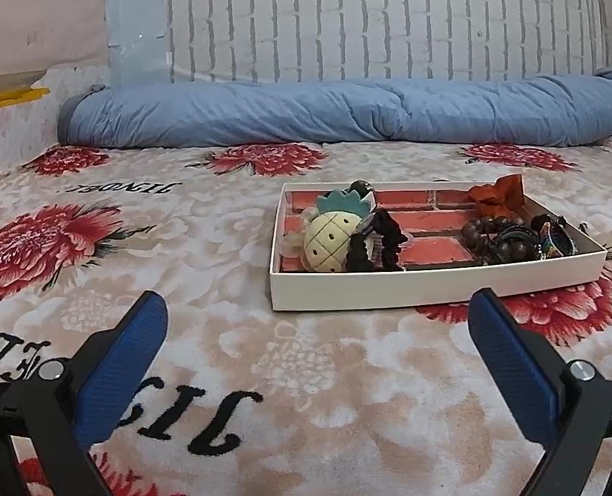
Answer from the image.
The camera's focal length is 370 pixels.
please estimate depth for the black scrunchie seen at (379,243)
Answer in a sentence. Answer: Measured from the camera, the black scrunchie seen at (379,243) is 32.5 cm away.
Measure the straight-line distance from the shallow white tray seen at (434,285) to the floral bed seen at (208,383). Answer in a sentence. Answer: Measured in 3D, the distance from the shallow white tray seen at (434,285) to the floral bed seen at (208,383) is 18.2 cm.
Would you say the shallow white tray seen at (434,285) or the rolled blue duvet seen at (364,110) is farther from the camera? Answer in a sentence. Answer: Between the shallow white tray seen at (434,285) and the rolled blue duvet seen at (364,110), the object deeper in the scene is the rolled blue duvet.
